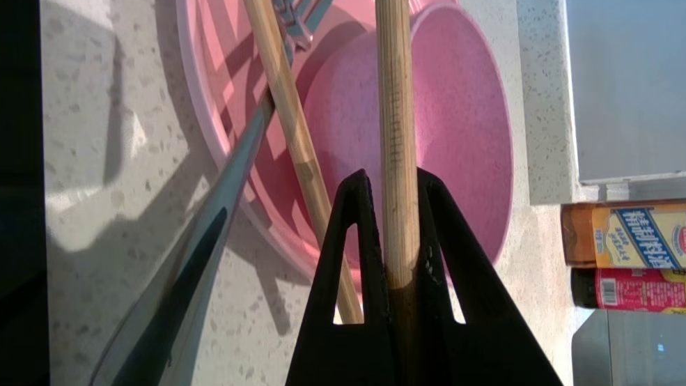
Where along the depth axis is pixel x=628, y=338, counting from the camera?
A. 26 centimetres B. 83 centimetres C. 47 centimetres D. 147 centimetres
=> B
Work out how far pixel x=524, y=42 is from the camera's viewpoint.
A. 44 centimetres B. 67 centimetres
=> A
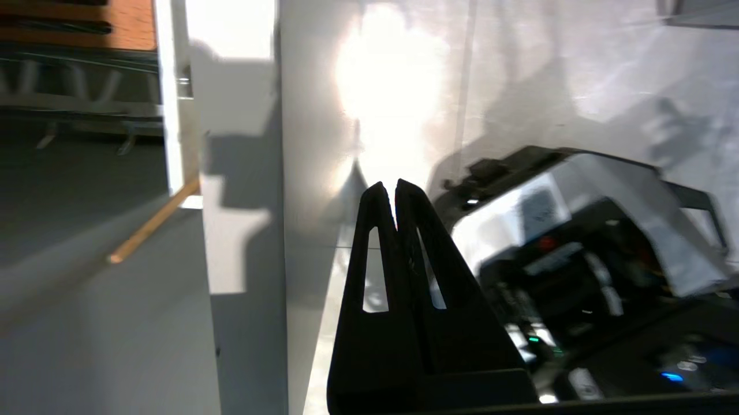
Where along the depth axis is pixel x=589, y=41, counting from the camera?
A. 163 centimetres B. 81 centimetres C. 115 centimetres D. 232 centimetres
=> B
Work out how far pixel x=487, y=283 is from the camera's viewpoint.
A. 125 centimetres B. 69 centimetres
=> B
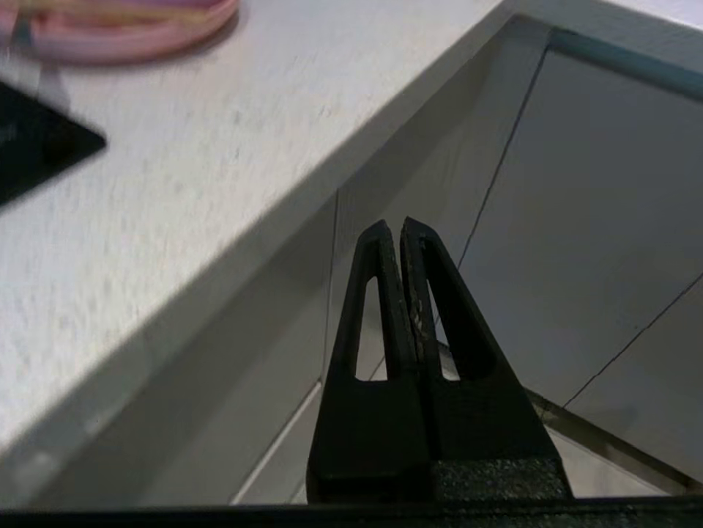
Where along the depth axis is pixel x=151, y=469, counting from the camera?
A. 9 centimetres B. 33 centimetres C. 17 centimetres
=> B
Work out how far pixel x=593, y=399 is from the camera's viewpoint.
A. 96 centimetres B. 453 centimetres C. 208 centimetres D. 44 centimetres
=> A
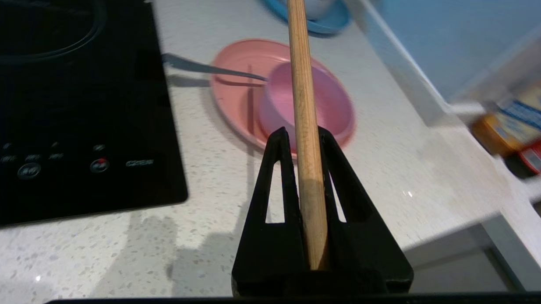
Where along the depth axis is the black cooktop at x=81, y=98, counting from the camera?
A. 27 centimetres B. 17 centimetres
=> A
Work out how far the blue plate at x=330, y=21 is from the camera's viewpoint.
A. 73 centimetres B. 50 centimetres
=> B
